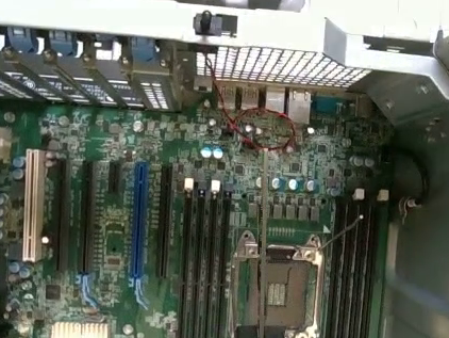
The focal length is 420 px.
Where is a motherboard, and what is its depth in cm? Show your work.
Location: (138, 221)
Endpoints: (3, 267), (382, 259)
Apparent size = sqrt((382 - 3)^2 + (267 - 259)^2) = 379 px
True size: about 31.1 cm
Distance = focal length * true size / apparent size = 420 * 31.1 / 379 = 34.5 cm
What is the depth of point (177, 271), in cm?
34.2
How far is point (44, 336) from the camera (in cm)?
33.7
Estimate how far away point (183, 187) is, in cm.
33.7
